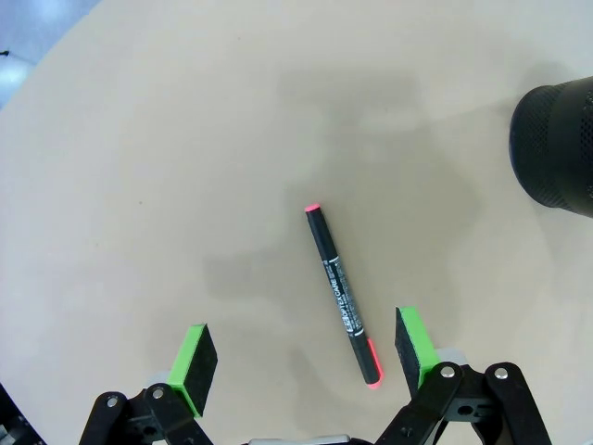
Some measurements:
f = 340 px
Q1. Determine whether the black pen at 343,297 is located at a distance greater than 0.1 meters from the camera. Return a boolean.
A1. true

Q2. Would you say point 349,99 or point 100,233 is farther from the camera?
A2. point 100,233

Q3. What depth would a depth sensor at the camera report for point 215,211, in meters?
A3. 0.212 meters

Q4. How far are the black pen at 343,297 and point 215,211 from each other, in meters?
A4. 0.097 meters

